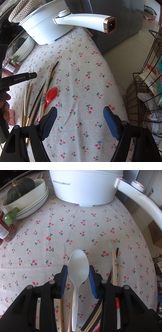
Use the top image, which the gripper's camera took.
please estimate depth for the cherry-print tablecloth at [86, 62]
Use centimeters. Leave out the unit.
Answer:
20.1
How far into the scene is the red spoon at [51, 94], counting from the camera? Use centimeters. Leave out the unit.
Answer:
18.0
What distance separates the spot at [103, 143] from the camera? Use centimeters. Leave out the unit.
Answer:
10.3
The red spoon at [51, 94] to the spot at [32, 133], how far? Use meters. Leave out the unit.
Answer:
0.134
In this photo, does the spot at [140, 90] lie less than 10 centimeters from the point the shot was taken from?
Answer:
No.
